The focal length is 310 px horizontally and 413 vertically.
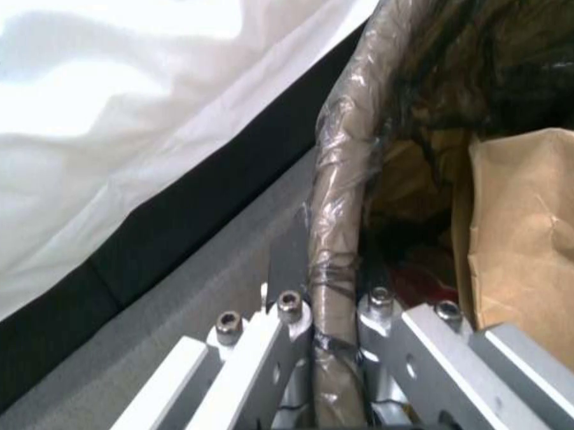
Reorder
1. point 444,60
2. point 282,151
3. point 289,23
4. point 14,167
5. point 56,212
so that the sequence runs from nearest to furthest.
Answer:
point 444,60 < point 14,167 < point 56,212 < point 289,23 < point 282,151

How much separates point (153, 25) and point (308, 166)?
307mm

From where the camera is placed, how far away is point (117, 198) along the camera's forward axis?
28.5 cm

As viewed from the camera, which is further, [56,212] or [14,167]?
[56,212]

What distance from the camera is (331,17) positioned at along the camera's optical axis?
0.346 metres

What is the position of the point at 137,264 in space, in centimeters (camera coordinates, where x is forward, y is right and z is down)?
(37.7, -18.2, 4.5)

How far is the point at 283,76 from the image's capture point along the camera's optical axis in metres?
0.344

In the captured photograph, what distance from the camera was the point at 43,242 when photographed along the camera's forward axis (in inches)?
9.91

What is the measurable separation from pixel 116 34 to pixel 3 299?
0.193 m

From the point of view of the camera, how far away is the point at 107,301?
36.8cm

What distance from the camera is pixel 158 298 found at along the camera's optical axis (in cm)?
39.8

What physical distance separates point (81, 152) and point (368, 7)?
1.049ft

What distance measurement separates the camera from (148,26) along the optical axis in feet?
0.753

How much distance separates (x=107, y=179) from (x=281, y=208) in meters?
0.250

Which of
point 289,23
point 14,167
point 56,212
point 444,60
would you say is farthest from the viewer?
point 289,23

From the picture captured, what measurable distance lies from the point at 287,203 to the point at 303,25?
7.92 inches

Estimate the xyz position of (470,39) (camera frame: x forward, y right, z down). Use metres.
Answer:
(0.160, 0.096, -0.069)

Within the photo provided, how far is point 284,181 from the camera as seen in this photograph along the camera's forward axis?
48.8 cm

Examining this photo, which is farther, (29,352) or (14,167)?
(29,352)

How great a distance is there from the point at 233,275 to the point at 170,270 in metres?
0.083

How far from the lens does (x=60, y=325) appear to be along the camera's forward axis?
1.114ft

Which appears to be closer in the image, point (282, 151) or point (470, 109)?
point (470, 109)

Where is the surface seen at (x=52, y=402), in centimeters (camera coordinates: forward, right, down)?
(34.1, -25.9, 15.5)
